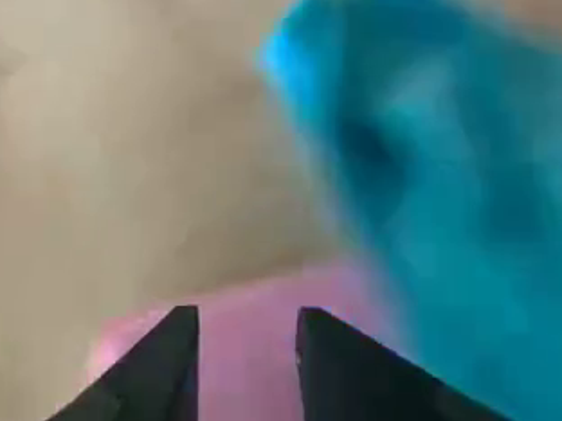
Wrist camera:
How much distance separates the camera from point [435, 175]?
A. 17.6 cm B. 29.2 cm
A.
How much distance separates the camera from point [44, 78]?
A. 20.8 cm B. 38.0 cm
A.
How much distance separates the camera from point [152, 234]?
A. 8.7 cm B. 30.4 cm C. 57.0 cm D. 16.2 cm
D.
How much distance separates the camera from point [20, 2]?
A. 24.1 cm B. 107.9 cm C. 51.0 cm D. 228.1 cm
A.
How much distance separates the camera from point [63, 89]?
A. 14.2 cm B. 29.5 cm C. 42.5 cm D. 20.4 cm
D.
